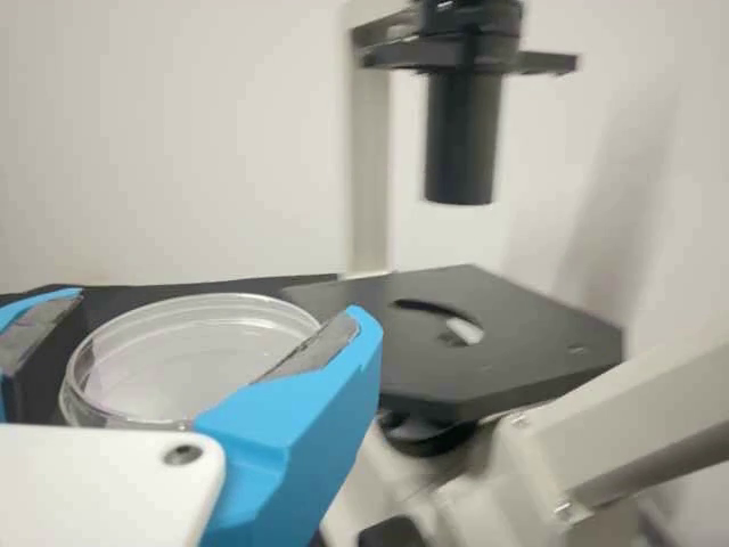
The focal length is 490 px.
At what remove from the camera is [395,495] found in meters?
0.30

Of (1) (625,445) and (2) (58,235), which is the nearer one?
(1) (625,445)

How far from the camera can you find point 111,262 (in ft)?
3.54

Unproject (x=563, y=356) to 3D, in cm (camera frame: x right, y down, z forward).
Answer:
(11.3, 4.6, 27.9)

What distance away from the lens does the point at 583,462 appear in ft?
0.68

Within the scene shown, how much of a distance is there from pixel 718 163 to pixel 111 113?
39.15 inches

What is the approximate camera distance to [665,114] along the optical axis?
0.40m

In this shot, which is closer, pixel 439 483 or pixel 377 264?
pixel 439 483

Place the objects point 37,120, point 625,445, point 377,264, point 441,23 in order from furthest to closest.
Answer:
point 37,120, point 377,264, point 441,23, point 625,445

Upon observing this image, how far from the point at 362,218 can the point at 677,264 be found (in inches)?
9.91

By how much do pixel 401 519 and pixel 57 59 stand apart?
3.358ft

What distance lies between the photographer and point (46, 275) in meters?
1.06

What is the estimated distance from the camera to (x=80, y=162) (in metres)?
1.00

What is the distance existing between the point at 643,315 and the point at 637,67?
207 millimetres

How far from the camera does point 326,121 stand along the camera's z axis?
1061mm

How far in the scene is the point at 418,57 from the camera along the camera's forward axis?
10.20 inches

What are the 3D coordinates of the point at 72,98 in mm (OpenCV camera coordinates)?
(-549, -336, 957)

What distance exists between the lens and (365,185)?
43.0 centimetres

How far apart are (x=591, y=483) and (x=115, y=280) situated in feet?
3.57

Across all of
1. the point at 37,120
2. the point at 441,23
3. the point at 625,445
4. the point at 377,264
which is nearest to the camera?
the point at 625,445

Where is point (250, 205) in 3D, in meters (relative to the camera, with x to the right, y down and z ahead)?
(-0.242, -0.152, 1.094)

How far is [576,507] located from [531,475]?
2.2 centimetres

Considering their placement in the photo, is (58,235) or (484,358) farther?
(58,235)
